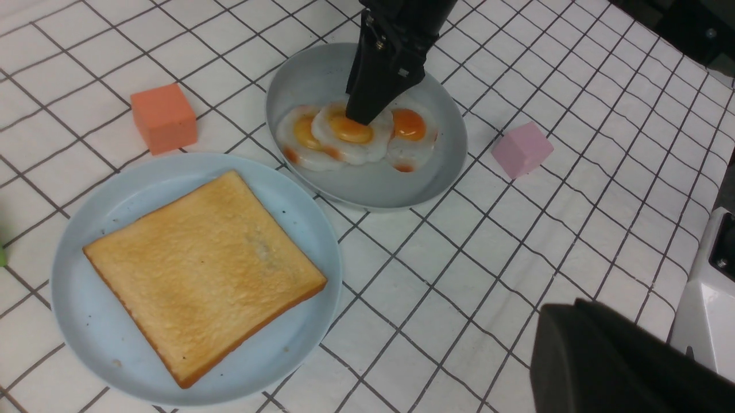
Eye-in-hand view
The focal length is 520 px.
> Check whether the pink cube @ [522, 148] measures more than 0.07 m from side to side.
No.
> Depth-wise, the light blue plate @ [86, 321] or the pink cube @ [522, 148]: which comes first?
The light blue plate.
